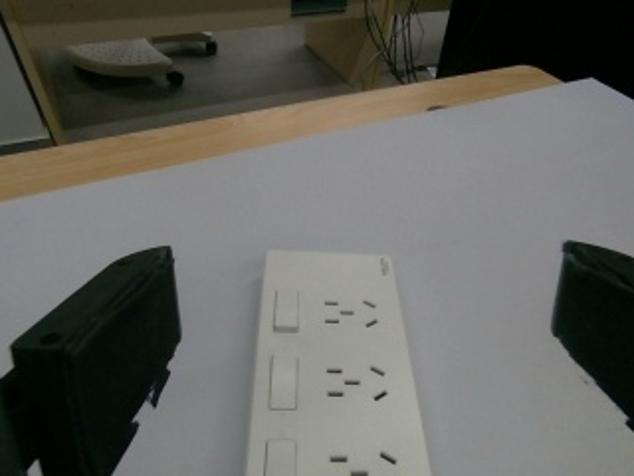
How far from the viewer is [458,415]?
24.0 cm

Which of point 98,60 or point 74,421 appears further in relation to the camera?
point 98,60

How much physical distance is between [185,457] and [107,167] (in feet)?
0.929

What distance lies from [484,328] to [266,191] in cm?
20.0

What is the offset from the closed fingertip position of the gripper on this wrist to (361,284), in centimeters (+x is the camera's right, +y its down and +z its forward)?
(1.7, 2.3, 15.7)

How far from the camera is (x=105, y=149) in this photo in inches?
16.33

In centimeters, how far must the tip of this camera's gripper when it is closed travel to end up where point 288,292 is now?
15.1

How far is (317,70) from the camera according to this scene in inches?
79.07

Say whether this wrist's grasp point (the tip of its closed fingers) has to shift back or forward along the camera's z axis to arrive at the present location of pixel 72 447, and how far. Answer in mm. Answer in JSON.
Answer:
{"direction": "back", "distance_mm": 51}

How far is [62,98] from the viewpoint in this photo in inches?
63.45

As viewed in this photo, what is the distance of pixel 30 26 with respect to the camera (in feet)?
3.733

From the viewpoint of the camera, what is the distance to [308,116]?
498 millimetres

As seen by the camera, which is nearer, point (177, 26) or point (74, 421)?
point (74, 421)

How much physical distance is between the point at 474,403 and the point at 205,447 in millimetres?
151

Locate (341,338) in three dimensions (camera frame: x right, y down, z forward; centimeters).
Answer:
(1.4, 5.6, 24.1)

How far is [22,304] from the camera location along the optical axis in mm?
263

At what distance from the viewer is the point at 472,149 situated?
0.445 metres

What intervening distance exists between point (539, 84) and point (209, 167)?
52.0 cm

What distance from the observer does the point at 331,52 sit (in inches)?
79.10

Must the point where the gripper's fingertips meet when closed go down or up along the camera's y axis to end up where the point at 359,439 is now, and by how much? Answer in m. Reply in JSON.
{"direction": "down", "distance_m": 0.089}

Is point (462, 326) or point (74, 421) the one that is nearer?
point (74, 421)

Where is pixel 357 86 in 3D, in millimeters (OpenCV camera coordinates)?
(181, -672, 1897)

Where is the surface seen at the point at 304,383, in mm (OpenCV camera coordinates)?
(-7, 74, 219)

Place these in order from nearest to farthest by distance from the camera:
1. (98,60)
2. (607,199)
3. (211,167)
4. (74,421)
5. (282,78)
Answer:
(74,421) → (211,167) → (607,199) → (98,60) → (282,78)

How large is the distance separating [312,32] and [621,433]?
7.250ft

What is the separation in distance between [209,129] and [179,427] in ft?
1.049

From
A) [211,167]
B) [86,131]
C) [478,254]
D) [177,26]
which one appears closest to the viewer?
[478,254]
